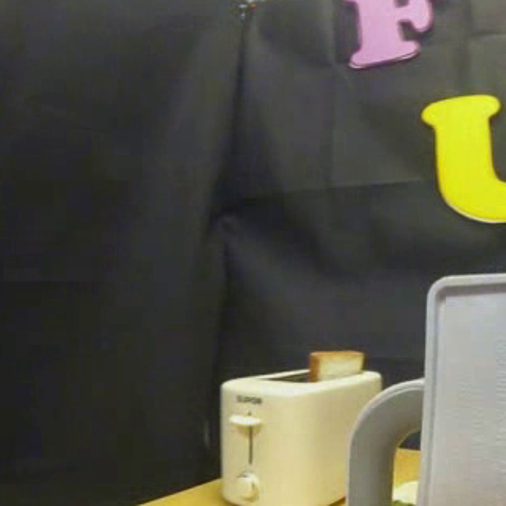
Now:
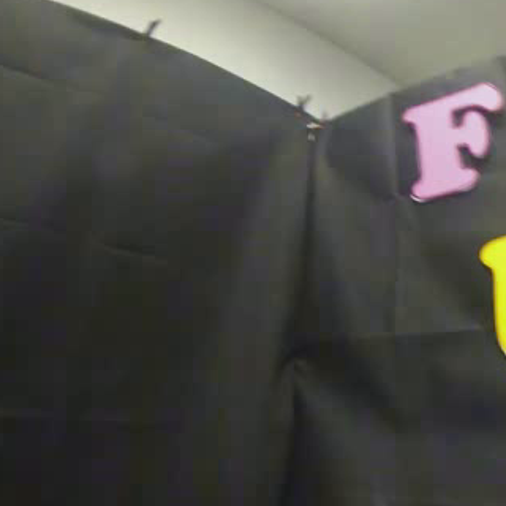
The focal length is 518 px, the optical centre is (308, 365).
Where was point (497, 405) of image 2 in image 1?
[437, 252]
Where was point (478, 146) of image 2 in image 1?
[421, 22]
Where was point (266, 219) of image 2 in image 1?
[196, 83]
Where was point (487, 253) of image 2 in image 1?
[429, 113]
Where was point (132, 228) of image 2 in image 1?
[63, 86]
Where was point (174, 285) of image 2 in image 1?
[104, 142]
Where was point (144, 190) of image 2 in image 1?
[77, 50]
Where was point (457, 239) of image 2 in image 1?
[397, 101]
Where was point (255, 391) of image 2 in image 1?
[185, 251]
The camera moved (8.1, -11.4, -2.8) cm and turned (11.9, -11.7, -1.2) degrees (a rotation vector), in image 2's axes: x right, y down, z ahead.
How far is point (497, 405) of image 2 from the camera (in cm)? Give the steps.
Same point in image 1: (437, 252)
Lens distortion: too large to triangulate
Depth ≈ 87.4 cm
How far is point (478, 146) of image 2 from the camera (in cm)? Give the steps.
Same point in image 1: (421, 22)
Lens distortion: too large to triangulate
Depth ≈ 101.7 cm
